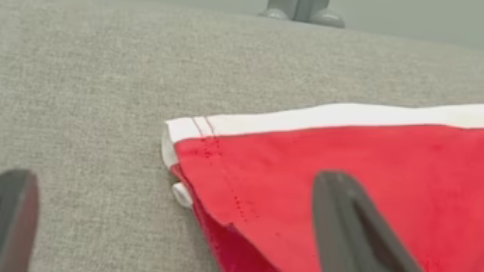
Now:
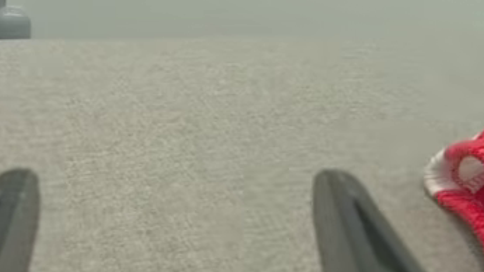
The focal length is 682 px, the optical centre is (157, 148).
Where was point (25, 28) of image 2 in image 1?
[338, 33]
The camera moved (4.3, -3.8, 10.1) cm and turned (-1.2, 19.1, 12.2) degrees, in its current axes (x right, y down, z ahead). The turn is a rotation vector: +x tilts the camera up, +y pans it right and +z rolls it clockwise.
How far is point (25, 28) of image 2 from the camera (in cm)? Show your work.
Match in image 1: (338, 33)
Lens distortion: small
Corrected for the turn = (338, 33) rotated by (1.2, -19.1, -12.2) degrees = (79, 10)
Disparity in x = 79 - 25 = 54 px
Pixels from centre = 79 - 157 = -78 px
Depth = (focal length × move right - pixels from centre × move ahead) / disparity = (682 × 4.3 - (-78) × 10.1) / 54 = (2932.6 - (-787.8)) / 54 = 3720.4 / 54 = 68.9 cm
